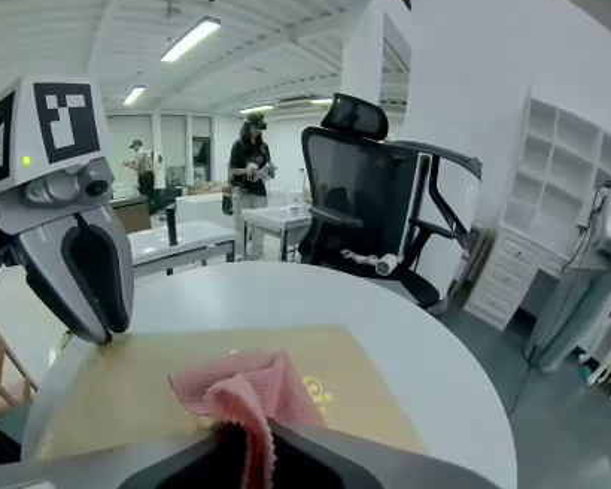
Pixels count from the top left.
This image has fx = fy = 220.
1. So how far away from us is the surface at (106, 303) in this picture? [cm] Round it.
14 cm
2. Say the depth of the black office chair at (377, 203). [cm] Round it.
127 cm
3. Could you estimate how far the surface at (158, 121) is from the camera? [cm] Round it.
448 cm
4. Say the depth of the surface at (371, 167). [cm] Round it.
123 cm
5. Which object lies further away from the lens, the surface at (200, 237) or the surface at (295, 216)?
The surface at (295, 216)
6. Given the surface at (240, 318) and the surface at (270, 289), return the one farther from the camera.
The surface at (270, 289)
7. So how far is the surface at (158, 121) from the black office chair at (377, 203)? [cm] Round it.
558 cm
